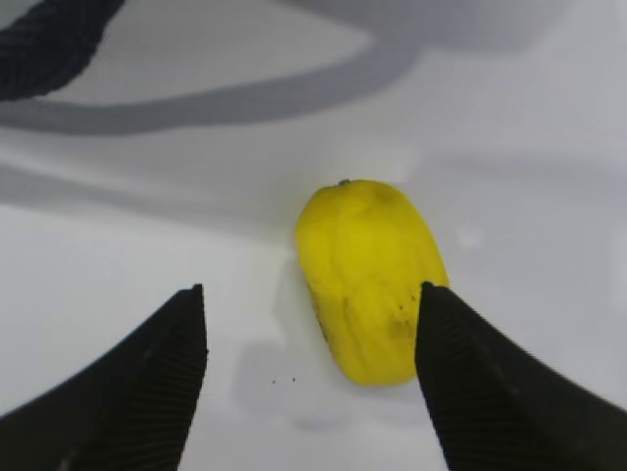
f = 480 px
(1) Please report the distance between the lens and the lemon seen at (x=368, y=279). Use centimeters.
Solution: Approx. 14.2 centimeters
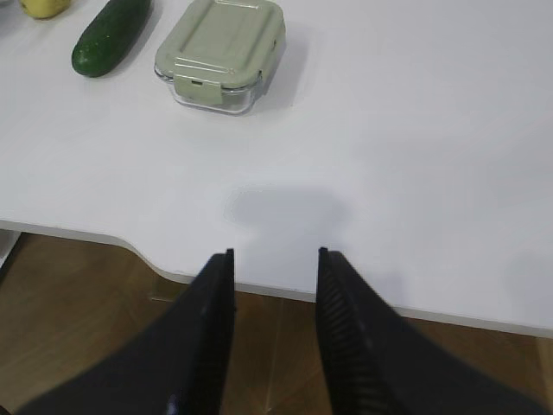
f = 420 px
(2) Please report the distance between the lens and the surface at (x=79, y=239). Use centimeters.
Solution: Approx. 37.1 centimeters
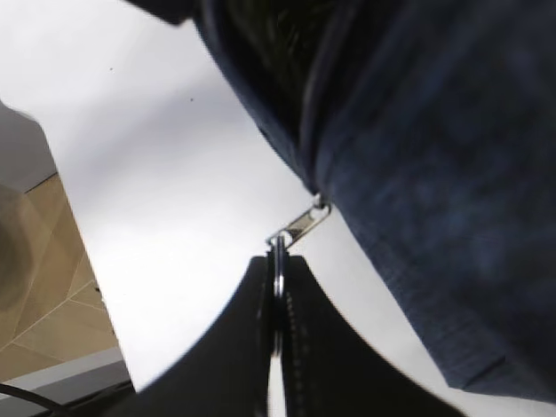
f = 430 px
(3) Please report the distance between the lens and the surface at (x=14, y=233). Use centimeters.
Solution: Approx. 136.1 centimeters
